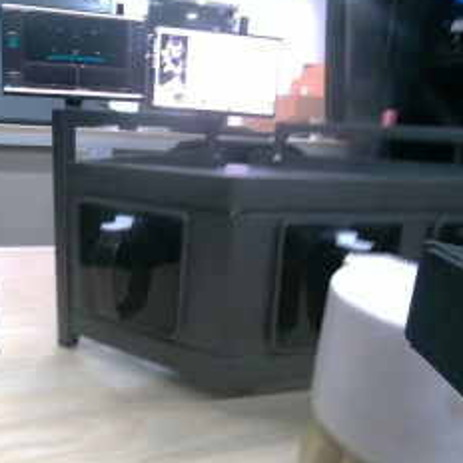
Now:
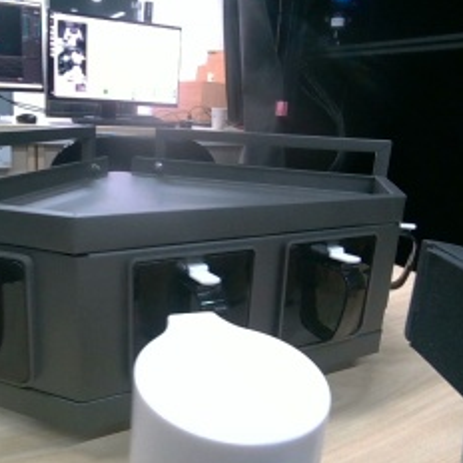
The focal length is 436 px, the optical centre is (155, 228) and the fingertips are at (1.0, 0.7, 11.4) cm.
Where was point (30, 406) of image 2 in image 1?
[172, 359]
